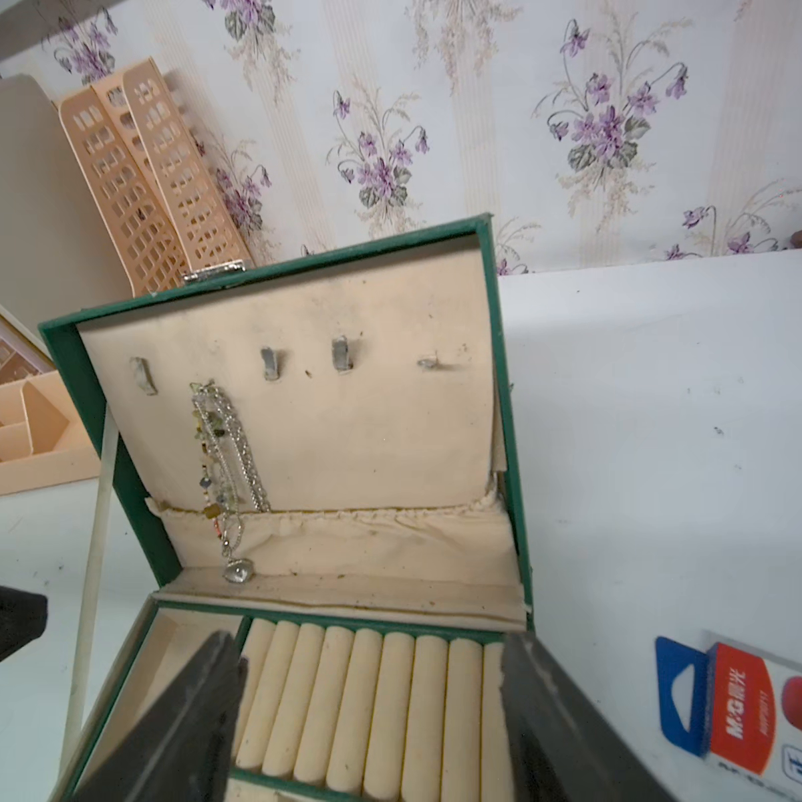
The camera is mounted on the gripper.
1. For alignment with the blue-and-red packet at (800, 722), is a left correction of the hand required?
No.
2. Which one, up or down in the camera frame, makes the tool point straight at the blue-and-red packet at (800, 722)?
Down.
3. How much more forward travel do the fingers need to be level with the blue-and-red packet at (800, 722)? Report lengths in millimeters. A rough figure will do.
53 millimeters.
